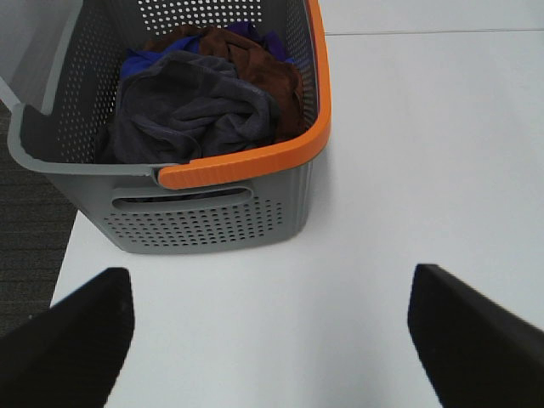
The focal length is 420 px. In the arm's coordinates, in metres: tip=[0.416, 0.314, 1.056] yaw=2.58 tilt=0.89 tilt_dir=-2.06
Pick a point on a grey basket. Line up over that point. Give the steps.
Grey basket: at (212, 225)
Spot straight below the gripper: (288, 388)
Error right in the image ≈ -0.068 m
Error up in the image ≈ 0.133 m
Image right, in the arm's axes = (cos(yaw), sin(yaw)) = (cos(2.58), sin(2.58)) = (-0.846, 0.533)
Image up, in the arm's axes = (-sin(yaw), cos(yaw)) = (-0.533, -0.846)
Move = error right × image right + error up × image up = -0.068 × (-0.846, 0.533) + 0.133 × (-0.533, -0.846) = (-0.013, -0.149) m
Target = tip + move = (0.416, 0.314) + (-0.013, -0.149) = (0.403, 0.165) m
Distance to move = √((-0.013)² + (-0.149)²) = 0.150 m
Lined up to begin with (within 0.02 m)? 0.150 ≥ 0.02, so no
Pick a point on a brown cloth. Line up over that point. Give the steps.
Brown cloth: at (254, 65)
Spot straight below the gripper: (288, 388)
Error right in the image ≈ -0.036 m
Error up in the image ≈ 0.353 m
Image right, in the arm's axes = (cos(yaw), sin(yaw)) = (cos(2.58), sin(2.58)) = (-0.846, 0.533)
Image up, in the arm's axes = (-sin(yaw), cos(yaw)) = (-0.533, -0.846)
Move = error right × image right + error up × image up = -0.036 × (-0.846, 0.533) + 0.353 × (-0.533, -0.846) = (-0.158, -0.318) m
Target = tip + move = (0.416, 0.314) + (-0.158, -0.318) = (0.258, -0.004) m
Distance to move = √((-0.158)² + (-0.318)²) = 0.355 m
Lined up to begin with (within 0.02 m)? 0.355 ≥ 0.02, so no
